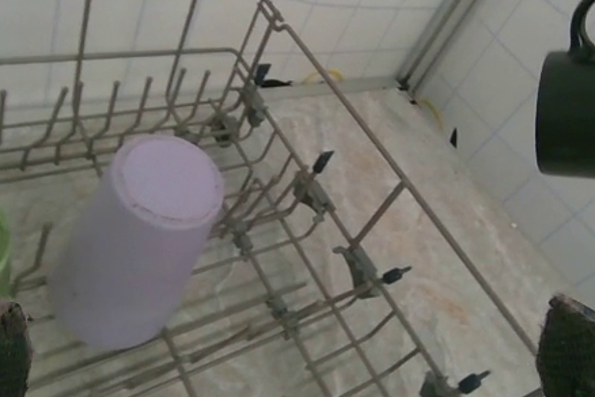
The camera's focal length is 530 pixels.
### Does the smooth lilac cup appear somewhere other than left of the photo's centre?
no

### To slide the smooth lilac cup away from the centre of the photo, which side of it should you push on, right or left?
right

